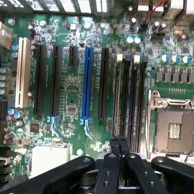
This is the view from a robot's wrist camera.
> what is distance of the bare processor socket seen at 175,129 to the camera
Measured from the camera, the bare processor socket seen at 175,129 is 19.8 cm away.
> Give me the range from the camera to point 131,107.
In camera coordinates, point 131,107 has a depth of 20.1 cm.
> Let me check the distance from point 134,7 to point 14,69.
Measured in 3D, the distance from point 134,7 to point 14,69 is 17.3 cm.
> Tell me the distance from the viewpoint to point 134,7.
Seen from the camera, point 134,7 lies at a depth of 20.0 cm.
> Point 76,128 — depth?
Point 76,128 appears at a camera distance of 20.9 cm.
